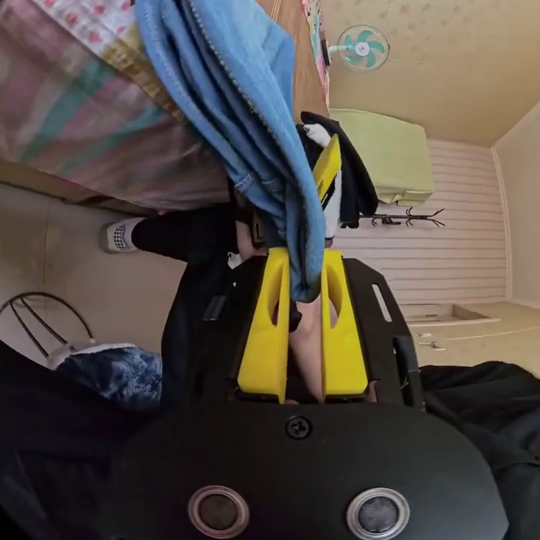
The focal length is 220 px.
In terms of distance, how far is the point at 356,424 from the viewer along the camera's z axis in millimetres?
46

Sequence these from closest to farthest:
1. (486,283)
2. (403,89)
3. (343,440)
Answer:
(343,440)
(403,89)
(486,283)

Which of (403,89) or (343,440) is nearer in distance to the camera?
(343,440)

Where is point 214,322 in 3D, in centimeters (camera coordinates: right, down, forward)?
(-2.2, 2.0, 8.5)

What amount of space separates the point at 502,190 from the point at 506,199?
0.441ft

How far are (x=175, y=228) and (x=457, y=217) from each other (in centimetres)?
279.9

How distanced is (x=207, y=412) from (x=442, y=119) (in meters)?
2.83

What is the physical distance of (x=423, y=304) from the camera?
2.12m

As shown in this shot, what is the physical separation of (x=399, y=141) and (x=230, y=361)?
2.52 meters

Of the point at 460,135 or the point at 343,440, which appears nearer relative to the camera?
the point at 343,440

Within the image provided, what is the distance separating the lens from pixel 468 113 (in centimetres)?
130.2

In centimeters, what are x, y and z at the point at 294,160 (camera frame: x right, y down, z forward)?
(0.9, -4.5, 8.5)

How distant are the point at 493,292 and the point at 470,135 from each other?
196.2 cm

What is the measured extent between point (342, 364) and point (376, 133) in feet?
7.91

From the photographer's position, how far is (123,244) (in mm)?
600

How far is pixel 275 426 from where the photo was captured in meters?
0.05

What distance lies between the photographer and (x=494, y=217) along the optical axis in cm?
172.9

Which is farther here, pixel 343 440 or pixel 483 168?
pixel 483 168

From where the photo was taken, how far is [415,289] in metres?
2.15

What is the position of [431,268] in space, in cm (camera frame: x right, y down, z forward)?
(179.7, 1.1, 206.9)

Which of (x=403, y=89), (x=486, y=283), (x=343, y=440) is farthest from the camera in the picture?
(x=486, y=283)

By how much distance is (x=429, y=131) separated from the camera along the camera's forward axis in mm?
1790

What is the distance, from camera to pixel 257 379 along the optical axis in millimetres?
67
